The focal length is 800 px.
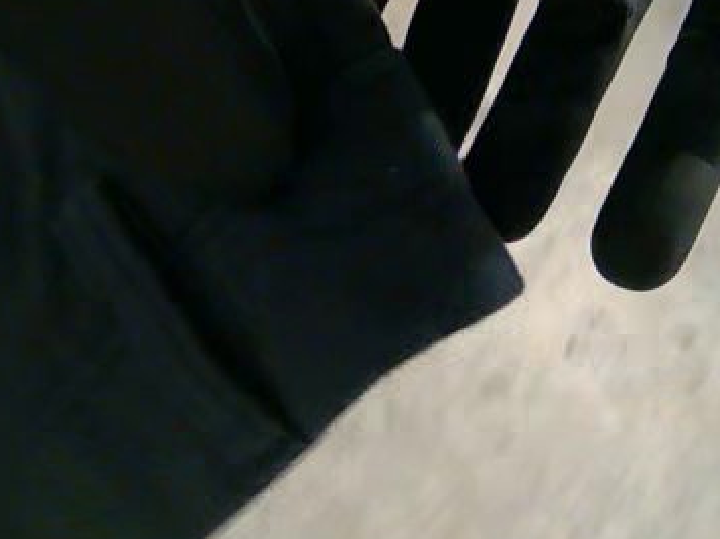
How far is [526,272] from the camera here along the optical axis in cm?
73.5

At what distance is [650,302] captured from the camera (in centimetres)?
76.9

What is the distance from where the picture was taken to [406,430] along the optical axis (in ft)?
2.02

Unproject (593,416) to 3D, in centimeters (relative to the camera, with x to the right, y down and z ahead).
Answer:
(19.9, 12.5, 67.5)

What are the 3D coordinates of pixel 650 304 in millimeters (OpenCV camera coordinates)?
(283, 35, 767)

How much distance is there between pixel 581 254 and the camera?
77.1cm

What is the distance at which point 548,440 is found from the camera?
0.65m

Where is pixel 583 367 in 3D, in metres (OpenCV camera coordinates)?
(0.197, 0.087, 0.700)

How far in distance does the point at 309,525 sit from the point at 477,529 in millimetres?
128

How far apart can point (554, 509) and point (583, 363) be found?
14.1cm

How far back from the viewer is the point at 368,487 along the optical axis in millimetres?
582

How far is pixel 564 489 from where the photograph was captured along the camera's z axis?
0.63 meters

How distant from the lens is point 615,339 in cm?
72.9

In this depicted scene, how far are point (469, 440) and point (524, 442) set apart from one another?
0.05 meters

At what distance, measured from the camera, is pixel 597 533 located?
2.030 feet
